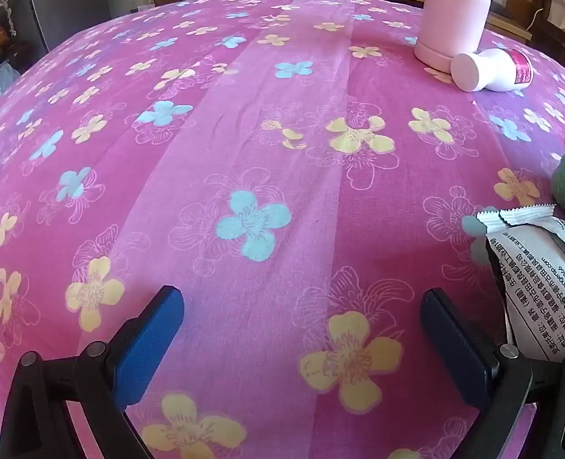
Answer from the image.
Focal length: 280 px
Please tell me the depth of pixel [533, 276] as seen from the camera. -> Depth: 2.6 in.
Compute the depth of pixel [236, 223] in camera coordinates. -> Somewhere near 5.4 in.
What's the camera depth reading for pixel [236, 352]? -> Somewhere near 4.1 in.
